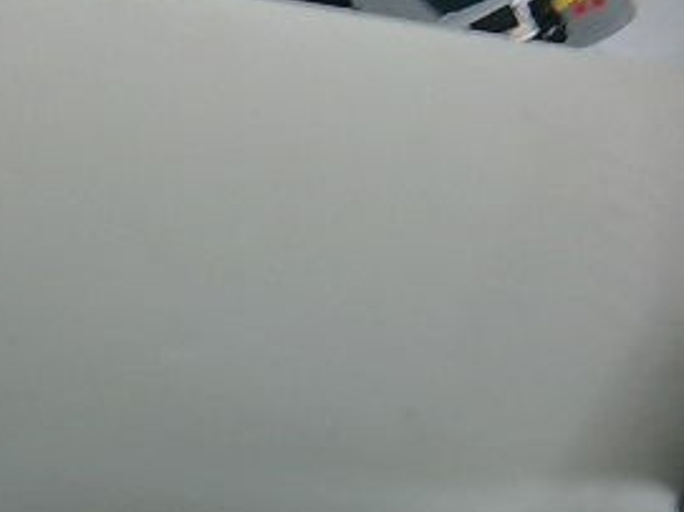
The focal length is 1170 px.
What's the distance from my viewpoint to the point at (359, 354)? 10.9 centimetres
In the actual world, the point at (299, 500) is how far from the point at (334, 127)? 3.6 centimetres
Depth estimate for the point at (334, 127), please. 11.0 centimetres
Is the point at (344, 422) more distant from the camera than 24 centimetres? Nope
